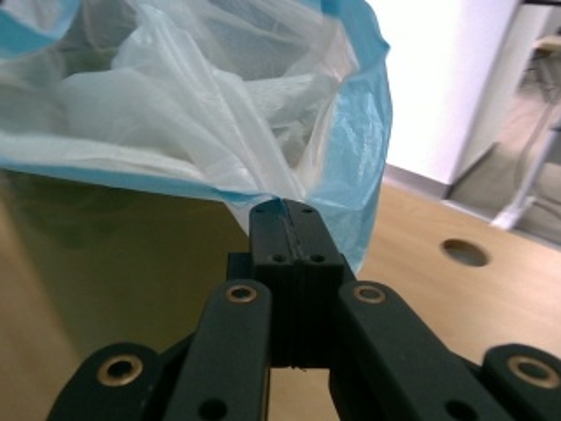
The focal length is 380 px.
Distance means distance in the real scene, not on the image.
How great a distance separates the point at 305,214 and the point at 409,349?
0.169 feet

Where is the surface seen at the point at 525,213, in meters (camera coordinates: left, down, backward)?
(-1.080, 0.012, -1.782)

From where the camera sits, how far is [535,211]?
1.801 m

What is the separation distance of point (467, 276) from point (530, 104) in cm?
357.5

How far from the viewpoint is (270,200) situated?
11.8 cm

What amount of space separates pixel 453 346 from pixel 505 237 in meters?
0.211

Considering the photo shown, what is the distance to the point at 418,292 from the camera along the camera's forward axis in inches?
14.90

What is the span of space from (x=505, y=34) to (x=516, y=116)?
1.767m

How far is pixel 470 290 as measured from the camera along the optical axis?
1.273 ft

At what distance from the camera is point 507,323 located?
355 mm

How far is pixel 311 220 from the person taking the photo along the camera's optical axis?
10.0 centimetres

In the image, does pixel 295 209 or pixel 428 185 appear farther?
pixel 428 185

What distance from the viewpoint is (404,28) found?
1.603 m

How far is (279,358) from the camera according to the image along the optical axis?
0.083 metres

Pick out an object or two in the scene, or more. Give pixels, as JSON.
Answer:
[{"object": "bag", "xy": [167, 97]}]

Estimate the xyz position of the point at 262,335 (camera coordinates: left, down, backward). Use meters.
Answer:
(0.003, 0.020, -0.060)

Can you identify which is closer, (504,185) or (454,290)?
(454,290)

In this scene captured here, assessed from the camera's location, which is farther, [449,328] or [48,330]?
[449,328]
